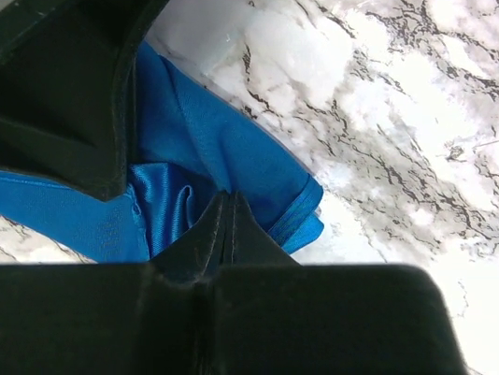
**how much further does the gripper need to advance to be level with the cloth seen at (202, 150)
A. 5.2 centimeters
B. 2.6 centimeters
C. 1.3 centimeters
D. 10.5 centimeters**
C.

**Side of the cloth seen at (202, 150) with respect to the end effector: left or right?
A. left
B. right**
A.

